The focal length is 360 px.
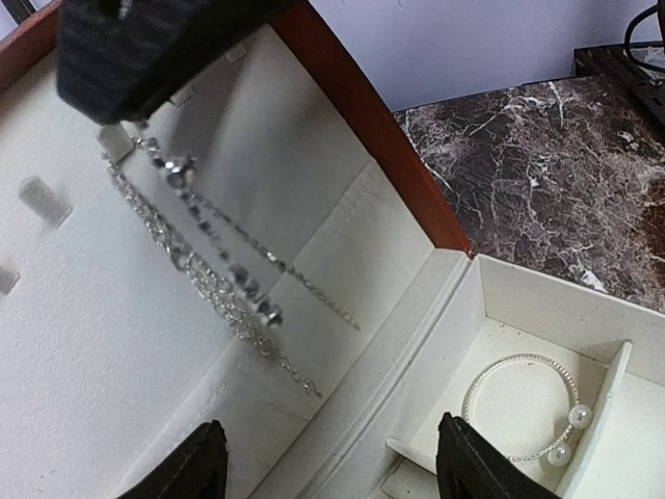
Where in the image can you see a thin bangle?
(520,358)

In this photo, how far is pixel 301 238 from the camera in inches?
5.00

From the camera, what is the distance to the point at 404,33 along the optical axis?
368 mm

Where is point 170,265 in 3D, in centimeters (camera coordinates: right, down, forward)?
(-4.7, 0.5, 10.3)

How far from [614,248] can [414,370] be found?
0.156 meters

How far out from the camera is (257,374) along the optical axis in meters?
0.120

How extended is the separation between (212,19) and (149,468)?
13.1 cm

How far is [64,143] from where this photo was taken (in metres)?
0.081

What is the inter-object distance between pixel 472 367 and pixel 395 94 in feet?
1.211

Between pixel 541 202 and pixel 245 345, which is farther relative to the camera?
pixel 541 202

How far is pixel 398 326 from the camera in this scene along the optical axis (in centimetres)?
14.7

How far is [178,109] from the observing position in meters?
0.099

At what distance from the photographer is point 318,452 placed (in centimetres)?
12.4

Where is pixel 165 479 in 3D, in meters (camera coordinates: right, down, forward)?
(-0.034, 0.049, 0.060)

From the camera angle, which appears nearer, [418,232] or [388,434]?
[388,434]

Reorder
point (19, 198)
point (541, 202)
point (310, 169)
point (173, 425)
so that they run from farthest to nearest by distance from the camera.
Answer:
point (541, 202)
point (310, 169)
point (173, 425)
point (19, 198)

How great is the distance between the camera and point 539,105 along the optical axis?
285 millimetres

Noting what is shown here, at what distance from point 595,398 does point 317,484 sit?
14.0cm
